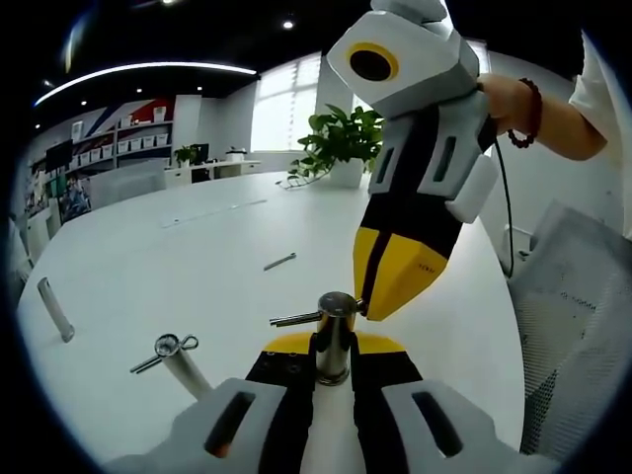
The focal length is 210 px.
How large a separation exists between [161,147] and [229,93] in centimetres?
219.6

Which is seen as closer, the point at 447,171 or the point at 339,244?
the point at 447,171

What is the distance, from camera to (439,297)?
0.209m

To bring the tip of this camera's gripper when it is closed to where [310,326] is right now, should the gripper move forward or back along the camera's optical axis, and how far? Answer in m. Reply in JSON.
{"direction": "forward", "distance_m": 0.049}

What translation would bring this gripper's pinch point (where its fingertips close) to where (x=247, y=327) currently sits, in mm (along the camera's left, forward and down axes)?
(72, 38, 13)

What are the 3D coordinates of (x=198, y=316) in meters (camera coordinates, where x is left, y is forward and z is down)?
(0.118, 0.152, 0.068)

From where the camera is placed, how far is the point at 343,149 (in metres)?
0.753

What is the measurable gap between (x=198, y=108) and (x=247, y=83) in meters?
1.467

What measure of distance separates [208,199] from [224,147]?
5.067 m

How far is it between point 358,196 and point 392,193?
61.7 centimetres

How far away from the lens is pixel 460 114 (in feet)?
0.233

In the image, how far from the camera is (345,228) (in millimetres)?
393

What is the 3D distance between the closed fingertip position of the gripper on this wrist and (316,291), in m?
0.096

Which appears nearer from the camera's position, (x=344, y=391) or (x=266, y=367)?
(x=266, y=367)

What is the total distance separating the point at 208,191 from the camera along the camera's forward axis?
66.4 centimetres

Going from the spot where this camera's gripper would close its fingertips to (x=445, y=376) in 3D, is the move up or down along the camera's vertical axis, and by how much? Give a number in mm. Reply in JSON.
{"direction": "down", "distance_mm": 44}

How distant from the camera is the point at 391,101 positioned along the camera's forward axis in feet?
0.311

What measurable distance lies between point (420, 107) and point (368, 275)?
0.099 m

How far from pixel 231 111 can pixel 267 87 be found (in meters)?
1.394

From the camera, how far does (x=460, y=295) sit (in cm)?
21.2

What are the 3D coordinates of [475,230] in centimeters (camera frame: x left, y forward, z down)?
(-40.9, 48.7, -3.0)

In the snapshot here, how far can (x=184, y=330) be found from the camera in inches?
5.23

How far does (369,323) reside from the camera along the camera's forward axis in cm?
17.3

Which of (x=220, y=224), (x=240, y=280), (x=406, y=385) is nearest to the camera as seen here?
(x=406, y=385)

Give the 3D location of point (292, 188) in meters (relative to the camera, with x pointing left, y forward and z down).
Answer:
(0.140, 0.757, -0.198)

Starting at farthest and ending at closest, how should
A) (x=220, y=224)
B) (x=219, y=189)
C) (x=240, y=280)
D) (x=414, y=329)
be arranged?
(x=219, y=189) > (x=220, y=224) > (x=240, y=280) > (x=414, y=329)

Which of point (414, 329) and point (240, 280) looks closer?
point (414, 329)
